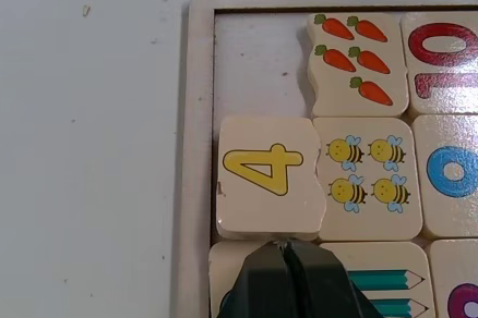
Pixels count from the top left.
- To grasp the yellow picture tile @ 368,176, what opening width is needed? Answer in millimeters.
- Approx. 27 mm
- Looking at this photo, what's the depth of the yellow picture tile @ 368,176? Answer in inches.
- Approx. 4.6 in
